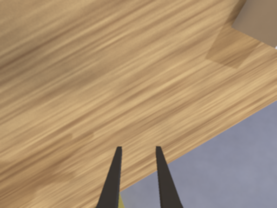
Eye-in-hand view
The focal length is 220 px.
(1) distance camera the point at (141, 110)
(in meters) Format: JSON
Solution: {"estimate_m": 0.177}
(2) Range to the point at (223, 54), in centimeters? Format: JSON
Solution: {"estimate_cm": 17.3}
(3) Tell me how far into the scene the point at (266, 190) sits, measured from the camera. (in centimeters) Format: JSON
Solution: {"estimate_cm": 46.0}
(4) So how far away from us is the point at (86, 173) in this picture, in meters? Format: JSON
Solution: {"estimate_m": 0.197}
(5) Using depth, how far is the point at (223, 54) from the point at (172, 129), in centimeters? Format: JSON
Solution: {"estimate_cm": 7.8}
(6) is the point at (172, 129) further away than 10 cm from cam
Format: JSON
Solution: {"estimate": true}
